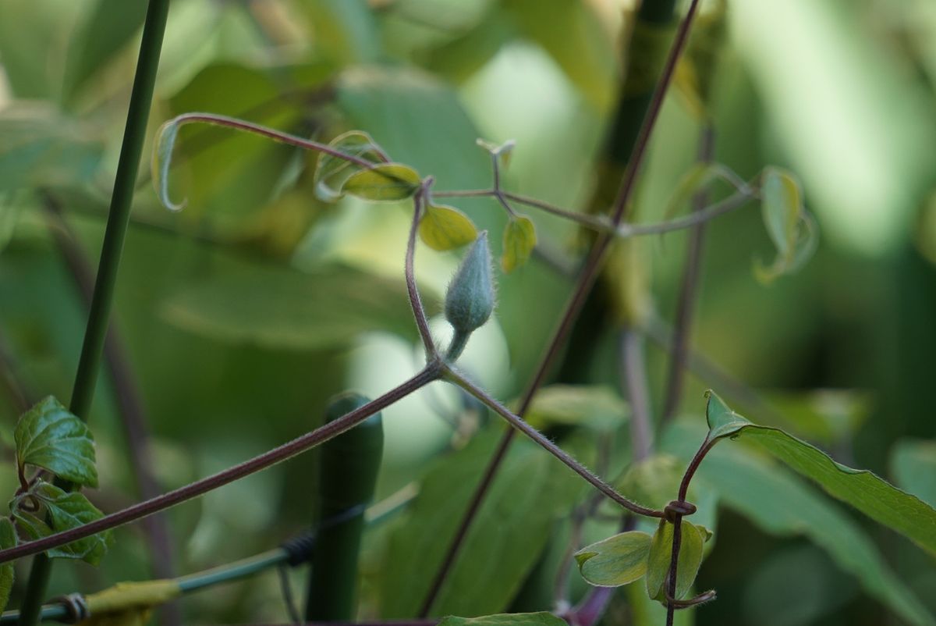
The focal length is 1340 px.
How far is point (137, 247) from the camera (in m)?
0.47
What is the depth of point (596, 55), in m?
0.42
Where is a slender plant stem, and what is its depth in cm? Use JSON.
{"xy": [688, 289], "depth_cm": 36.5}
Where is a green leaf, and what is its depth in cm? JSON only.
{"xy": [290, 307], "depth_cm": 38.0}
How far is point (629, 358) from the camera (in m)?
0.37
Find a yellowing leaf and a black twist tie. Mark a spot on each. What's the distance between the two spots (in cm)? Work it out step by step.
Yellowing leaf: at (785, 224), depth: about 27.4 cm
Black twist tie: at (309, 537), depth: about 27.6 cm
Difference across the image: about 11.7 cm
Depth difference = 27.6 - 27.4 = 0.2 cm
Total distance = sqrt(difference across the image^2 + depth difference^2) = sqrt(11.7^2 + 0.2^2) = 11.7 cm
